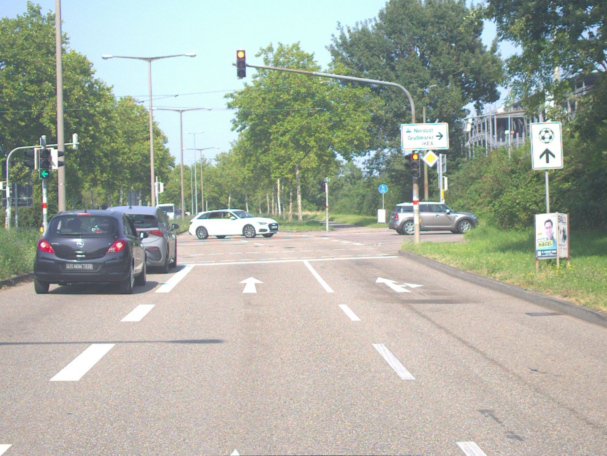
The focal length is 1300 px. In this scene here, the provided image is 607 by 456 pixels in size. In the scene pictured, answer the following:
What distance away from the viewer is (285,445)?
8.48 m

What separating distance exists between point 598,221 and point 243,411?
2818 centimetres

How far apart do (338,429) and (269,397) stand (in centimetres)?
155

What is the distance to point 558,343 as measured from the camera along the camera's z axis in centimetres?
1483

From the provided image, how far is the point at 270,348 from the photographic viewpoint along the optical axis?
1434 cm

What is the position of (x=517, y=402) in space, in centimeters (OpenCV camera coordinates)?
(171, 139, 1042)

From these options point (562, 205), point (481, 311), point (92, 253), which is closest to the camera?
point (481, 311)

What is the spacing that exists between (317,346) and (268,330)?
1.94m

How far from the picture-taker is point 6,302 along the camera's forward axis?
20812 mm

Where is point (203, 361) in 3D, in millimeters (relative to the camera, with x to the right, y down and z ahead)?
(-1013, 1337, 13180)

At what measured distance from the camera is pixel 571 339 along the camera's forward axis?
1543 cm

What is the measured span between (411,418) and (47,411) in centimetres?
274

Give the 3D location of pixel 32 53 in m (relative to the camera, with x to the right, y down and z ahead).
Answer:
(-15.72, -10.03, 75.37)

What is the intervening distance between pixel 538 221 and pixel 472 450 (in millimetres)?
34480

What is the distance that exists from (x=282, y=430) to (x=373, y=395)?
1.78 m

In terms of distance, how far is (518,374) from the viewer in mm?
12156

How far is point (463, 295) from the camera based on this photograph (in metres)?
22.9

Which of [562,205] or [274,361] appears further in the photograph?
[562,205]

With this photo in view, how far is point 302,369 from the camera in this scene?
1258 centimetres

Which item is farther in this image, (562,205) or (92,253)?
(562,205)

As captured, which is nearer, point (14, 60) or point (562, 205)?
point (562, 205)

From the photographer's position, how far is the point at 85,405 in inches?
402

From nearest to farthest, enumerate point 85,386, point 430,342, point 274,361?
point 85,386 < point 274,361 < point 430,342
